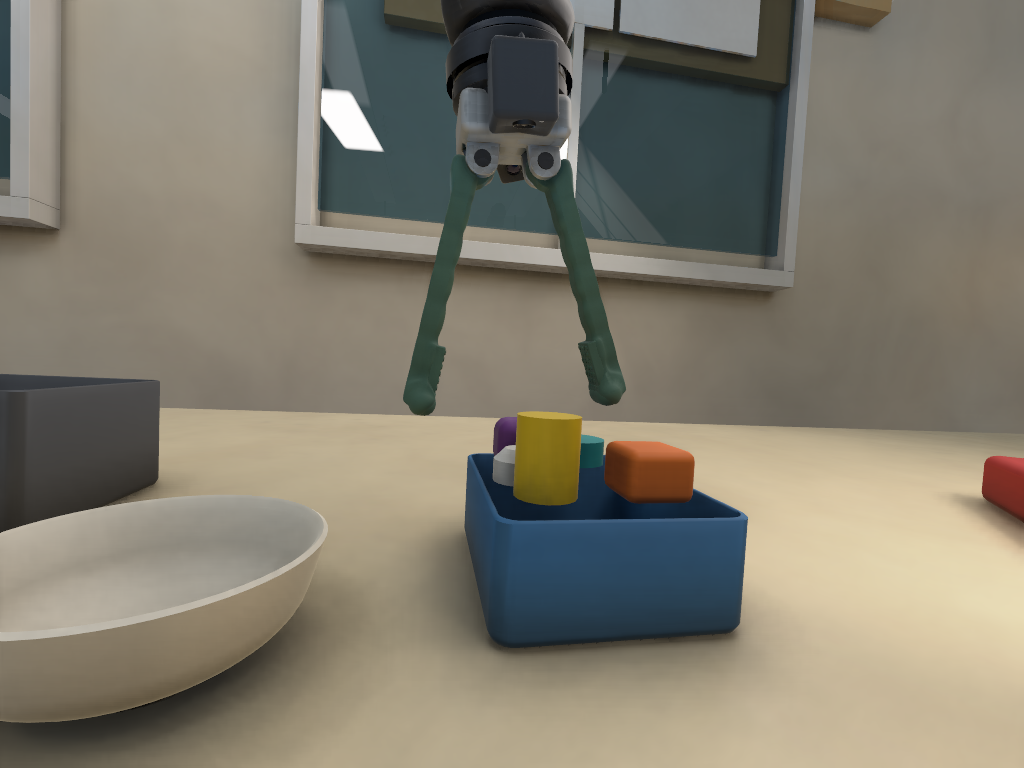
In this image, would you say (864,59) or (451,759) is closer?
(451,759)

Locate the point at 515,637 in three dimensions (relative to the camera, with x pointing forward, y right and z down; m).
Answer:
(0.185, 0.001, 0.104)

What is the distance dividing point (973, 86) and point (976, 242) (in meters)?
0.55

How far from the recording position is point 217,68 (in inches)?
47.96

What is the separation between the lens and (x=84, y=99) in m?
1.17

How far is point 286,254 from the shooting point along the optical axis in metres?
1.27

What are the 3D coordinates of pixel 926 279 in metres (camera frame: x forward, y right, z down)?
(1.633, 1.503, -0.379)

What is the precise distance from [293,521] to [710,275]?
143.6cm

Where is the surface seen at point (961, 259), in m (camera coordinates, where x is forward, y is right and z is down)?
(1.654, 1.650, -0.457)

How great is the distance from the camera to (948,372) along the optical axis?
65.76 inches

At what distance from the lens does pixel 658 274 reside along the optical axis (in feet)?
4.48

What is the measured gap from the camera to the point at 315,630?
195 millimetres

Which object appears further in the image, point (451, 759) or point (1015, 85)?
point (1015, 85)

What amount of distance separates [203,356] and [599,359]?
1.34 metres

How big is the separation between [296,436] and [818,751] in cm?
64.8

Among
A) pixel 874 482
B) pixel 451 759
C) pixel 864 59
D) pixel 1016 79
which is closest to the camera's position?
pixel 451 759

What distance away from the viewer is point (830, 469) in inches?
23.79

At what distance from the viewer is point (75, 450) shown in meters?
0.30

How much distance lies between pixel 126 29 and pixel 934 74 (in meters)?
2.54

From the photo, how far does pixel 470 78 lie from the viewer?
228 mm

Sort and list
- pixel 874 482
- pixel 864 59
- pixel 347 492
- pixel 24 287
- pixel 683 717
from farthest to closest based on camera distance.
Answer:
pixel 864 59, pixel 24 287, pixel 874 482, pixel 347 492, pixel 683 717

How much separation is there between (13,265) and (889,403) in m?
2.72

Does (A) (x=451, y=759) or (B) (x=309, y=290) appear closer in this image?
(A) (x=451, y=759)
